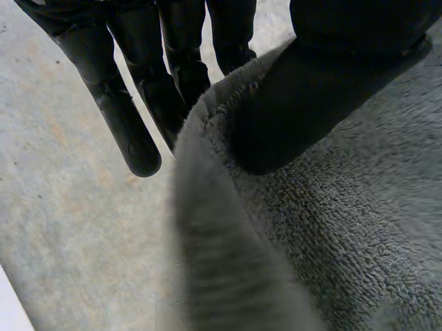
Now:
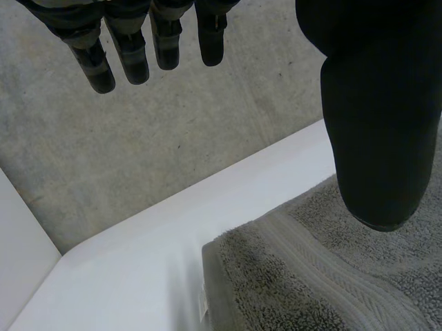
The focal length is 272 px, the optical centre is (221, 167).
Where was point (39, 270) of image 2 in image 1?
out of view
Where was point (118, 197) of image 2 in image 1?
out of view
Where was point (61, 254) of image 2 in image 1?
out of view
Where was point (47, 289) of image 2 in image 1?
out of view
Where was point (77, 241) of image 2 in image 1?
out of view
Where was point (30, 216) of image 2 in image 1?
out of view
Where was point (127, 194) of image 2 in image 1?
out of view
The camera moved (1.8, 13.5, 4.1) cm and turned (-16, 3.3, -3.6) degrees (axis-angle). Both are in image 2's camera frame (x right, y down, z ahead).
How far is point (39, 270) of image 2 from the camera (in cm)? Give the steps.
In image 1: out of view, so can't triangulate
Depth: about 53.6 cm
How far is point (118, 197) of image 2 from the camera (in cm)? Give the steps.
In image 1: out of view, so can't triangulate
Depth: about 62.2 cm
